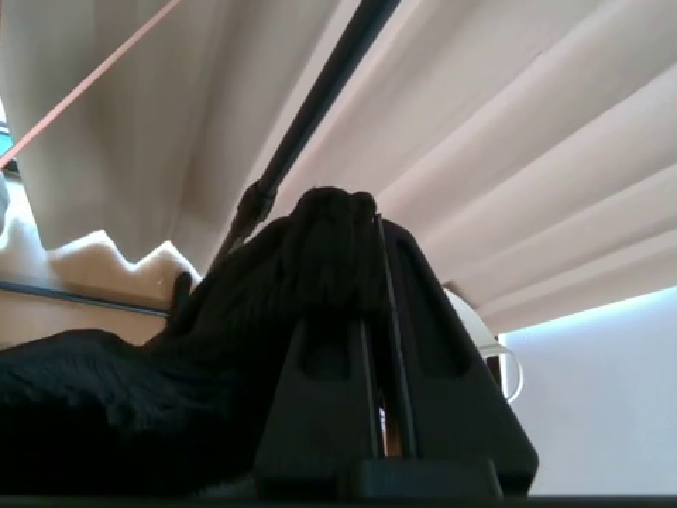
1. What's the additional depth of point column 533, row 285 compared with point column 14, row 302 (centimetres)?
16.7
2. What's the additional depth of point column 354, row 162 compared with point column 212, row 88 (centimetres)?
18.0
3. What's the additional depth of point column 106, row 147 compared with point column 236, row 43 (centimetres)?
22.0
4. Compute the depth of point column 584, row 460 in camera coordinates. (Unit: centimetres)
113.6
